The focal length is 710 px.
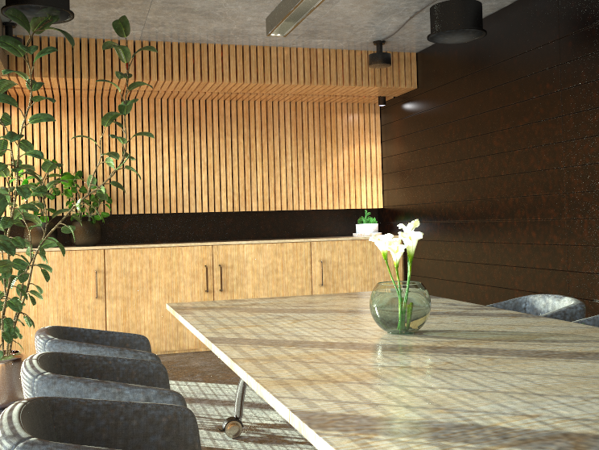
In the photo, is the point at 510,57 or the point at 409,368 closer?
the point at 409,368

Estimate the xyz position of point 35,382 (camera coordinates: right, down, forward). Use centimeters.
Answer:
(-100, 60, 271)

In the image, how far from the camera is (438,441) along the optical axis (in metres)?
1.77

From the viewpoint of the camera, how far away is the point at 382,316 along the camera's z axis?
11.1 ft

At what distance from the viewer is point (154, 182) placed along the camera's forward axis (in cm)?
883

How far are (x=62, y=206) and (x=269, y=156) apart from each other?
104 inches

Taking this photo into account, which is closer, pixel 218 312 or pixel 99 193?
pixel 218 312

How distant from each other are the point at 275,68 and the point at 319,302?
3.98m

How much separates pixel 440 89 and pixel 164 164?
347cm

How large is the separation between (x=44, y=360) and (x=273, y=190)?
20.8 ft

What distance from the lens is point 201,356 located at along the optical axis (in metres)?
8.06

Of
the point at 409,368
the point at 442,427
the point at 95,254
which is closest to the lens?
the point at 442,427

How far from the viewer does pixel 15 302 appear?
5.85 metres

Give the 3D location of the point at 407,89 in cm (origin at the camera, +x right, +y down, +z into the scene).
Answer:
(132, -166, 868)

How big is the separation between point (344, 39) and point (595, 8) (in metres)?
2.94

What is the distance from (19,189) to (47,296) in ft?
8.73

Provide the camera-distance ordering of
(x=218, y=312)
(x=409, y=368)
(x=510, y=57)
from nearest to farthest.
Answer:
(x=409, y=368) < (x=218, y=312) < (x=510, y=57)

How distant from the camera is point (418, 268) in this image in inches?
346

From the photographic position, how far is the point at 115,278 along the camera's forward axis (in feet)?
26.6

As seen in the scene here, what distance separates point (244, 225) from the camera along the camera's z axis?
9370 millimetres

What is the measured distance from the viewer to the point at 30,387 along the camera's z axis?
2.72 metres

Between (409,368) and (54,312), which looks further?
(54,312)

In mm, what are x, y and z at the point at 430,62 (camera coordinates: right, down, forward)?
(1529, -1897, 8314)
